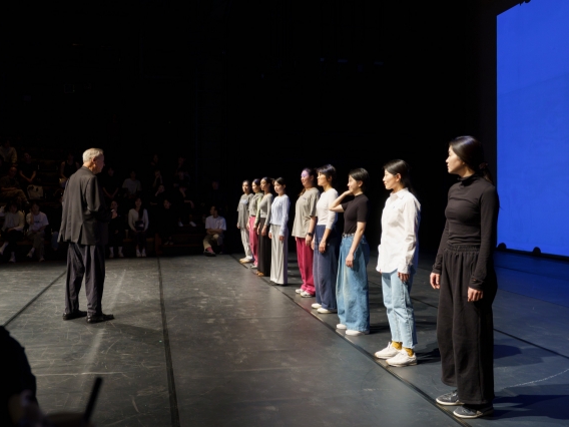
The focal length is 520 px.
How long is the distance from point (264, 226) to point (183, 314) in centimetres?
269

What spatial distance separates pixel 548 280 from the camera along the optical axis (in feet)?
25.8

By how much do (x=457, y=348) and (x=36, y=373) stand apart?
9.18 ft

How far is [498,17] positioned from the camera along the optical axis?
11.7 meters

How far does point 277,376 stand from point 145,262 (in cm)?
720

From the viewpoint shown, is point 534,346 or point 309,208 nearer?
point 534,346

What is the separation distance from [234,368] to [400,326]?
4.11 ft

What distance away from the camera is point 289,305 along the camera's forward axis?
6.06 metres

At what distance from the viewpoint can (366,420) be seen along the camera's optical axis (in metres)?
2.82

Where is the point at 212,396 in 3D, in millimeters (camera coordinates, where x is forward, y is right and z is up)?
(3202, -440, -1123)

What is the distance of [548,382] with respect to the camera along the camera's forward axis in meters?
3.46

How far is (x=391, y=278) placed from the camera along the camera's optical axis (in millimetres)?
3869

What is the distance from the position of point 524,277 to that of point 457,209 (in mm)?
6027

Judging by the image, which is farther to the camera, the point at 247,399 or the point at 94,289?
the point at 94,289

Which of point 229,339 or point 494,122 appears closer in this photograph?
point 229,339

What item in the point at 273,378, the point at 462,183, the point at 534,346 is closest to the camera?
the point at 462,183

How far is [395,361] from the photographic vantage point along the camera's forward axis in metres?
3.78

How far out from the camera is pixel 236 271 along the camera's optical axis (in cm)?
908

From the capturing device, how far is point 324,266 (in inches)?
221

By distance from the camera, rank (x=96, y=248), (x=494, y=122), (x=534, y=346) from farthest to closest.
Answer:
(x=494, y=122) > (x=96, y=248) > (x=534, y=346)

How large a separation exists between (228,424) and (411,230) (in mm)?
1812

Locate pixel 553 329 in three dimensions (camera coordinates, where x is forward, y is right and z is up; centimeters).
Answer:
(491, 253, -109)

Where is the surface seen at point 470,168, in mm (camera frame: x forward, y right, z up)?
(2934, 1045, 250)
